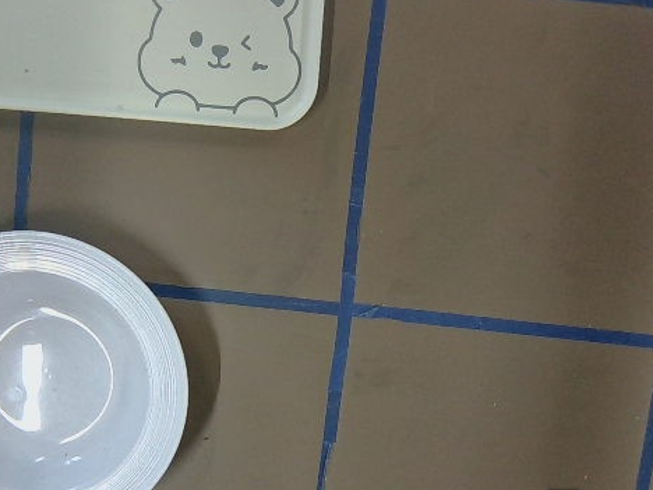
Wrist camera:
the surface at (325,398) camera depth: 48.4 centimetres
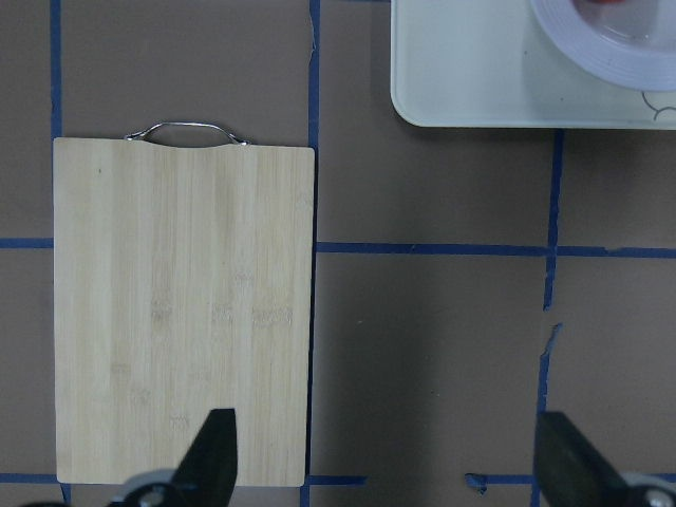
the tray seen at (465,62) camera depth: 46.9 centimetres
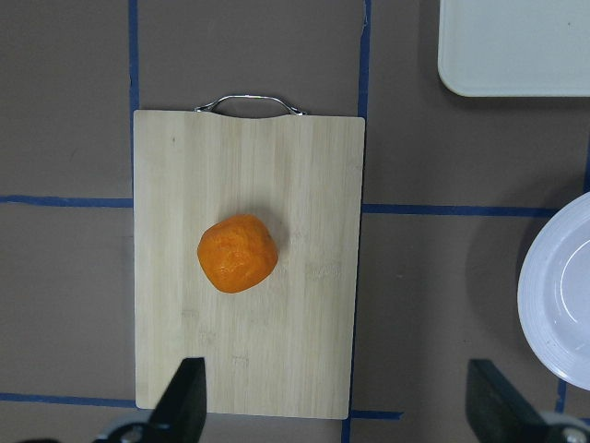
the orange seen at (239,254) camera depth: 39.3 centimetres
